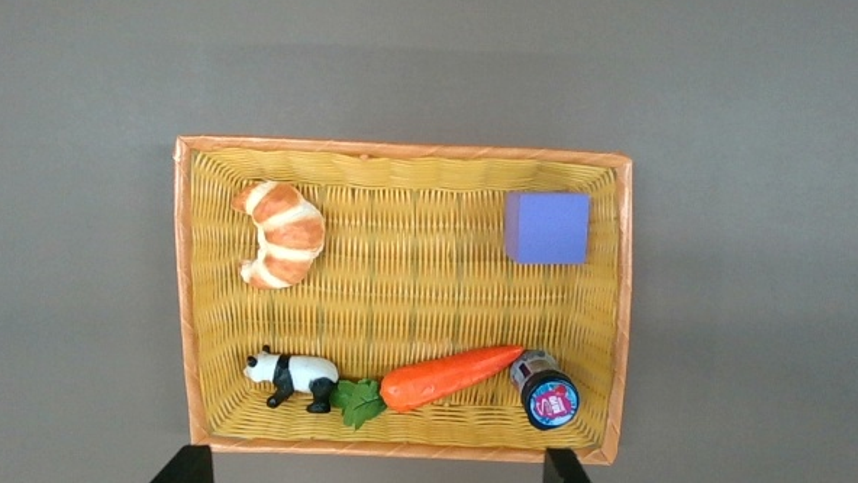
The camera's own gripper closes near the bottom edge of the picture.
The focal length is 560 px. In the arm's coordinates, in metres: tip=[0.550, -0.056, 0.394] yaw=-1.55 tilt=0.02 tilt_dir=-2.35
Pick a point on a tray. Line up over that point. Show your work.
Tray: at (413, 280)
Spot straight below the gripper: (397, 291)
Error right in the picture ≈ 0.016 m
Error up in the picture ≈ 0.011 m
Picture right, in the arm's axes = (cos(yaw), sin(yaw)) = (cos(-1.55), sin(-1.55)) = (0.021, -1.000)
Picture up, in the arm's axes = (-sin(yaw), cos(yaw)) = (1.000, 0.021)
Move = error right × picture right + error up × picture up = 0.016 × (0.021, -1.000) + 0.011 × (1.000, 0.021) = (0.011, -0.016) m
Target = tip + move = (0.550, -0.056) + (0.011, -0.016) = (0.561, -0.072) m
Length of the move = √(0.011² + (-0.016)²) = 0.019 m
Lined up to begin with (within 0.02 m)? 0.019 < 0.02, so yes
